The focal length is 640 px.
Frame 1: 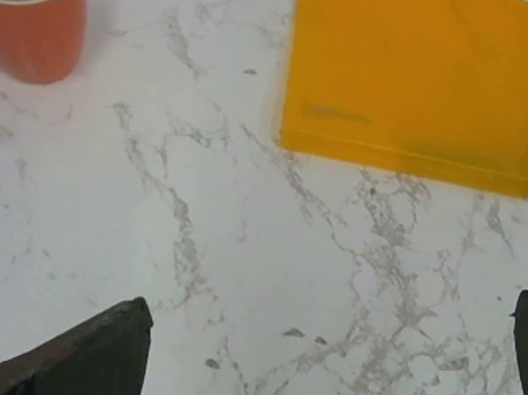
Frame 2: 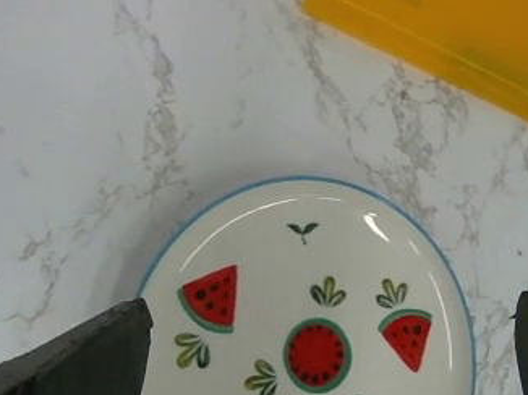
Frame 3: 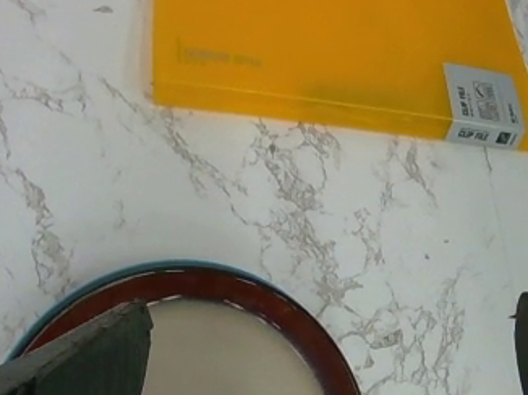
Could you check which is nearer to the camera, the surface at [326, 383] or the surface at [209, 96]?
surface at [326, 383]
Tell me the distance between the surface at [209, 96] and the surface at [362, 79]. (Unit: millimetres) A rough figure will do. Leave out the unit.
116
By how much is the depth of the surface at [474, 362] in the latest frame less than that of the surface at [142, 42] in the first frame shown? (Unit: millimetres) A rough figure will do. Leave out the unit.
118
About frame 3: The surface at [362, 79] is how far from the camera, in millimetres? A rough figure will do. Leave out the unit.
468
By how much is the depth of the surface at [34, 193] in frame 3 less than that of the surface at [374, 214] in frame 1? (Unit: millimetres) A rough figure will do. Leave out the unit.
123
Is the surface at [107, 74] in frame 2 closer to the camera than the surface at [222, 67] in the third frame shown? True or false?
true
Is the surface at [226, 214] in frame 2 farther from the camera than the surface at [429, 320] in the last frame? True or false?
false
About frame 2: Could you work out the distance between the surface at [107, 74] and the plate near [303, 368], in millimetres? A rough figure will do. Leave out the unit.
193
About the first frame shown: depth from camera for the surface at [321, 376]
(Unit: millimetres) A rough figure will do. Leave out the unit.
446
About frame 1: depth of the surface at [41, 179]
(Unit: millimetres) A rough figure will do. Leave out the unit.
480
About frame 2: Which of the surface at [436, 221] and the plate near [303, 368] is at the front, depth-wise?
plate near [303, 368]
